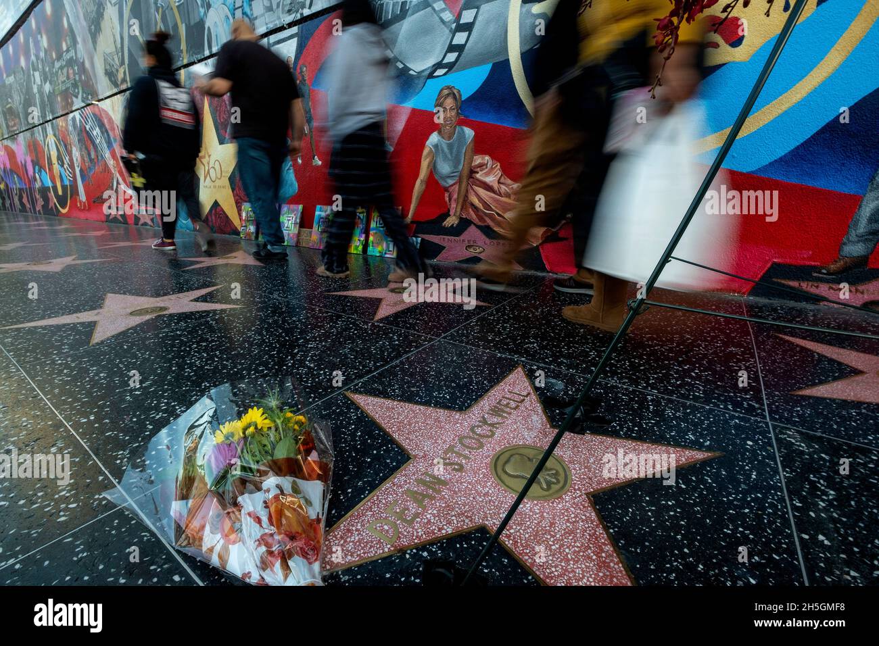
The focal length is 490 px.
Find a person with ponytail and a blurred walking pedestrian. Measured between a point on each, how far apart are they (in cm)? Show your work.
Person with ponytail: at (164, 140), depth ≈ 341.4 cm
Blurred walking pedestrian: at (259, 126), depth ≈ 291.1 cm
Difference in the image plane ≈ 85.7 cm
Depth difference = 341.4 - 291.1 = 50.3 cm
Total distance = √(difference in the image plane² + depth difference²) = √(85.7² + 50.3²) = 99.4 cm
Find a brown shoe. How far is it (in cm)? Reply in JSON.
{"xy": [602, 305], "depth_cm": 193.5}
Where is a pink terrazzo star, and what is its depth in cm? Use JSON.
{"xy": [482, 493], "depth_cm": 103.6}
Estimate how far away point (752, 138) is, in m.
2.275
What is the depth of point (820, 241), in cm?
218.5
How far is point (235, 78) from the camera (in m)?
2.791
